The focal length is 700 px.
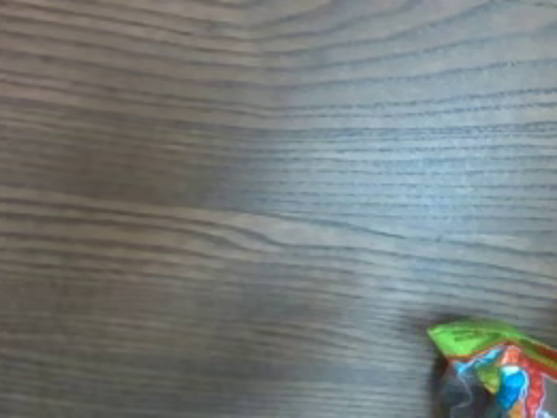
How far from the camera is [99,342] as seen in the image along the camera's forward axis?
345mm

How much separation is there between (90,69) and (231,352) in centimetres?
14.7

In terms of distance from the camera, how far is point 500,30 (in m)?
0.345

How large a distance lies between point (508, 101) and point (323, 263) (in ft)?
0.412

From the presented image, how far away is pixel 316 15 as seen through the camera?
1.133 feet

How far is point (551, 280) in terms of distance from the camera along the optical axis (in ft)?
1.126

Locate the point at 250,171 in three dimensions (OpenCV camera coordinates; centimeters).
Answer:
(-1.2, -1.8, 34.5)

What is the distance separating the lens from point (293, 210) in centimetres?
34.5

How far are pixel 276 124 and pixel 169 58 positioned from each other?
0.057 meters

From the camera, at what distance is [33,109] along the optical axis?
34.6 centimetres

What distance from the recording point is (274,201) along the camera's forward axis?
0.345 metres

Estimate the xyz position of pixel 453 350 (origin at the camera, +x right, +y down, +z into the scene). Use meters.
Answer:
(0.078, 0.063, 0.298)

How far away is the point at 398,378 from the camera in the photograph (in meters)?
0.344

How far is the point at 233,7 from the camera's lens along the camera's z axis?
1.134 feet

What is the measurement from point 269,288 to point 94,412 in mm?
100

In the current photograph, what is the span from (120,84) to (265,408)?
0.553 ft

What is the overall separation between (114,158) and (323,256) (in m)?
0.107

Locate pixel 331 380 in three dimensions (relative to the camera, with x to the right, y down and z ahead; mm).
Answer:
(27, 86, 344)
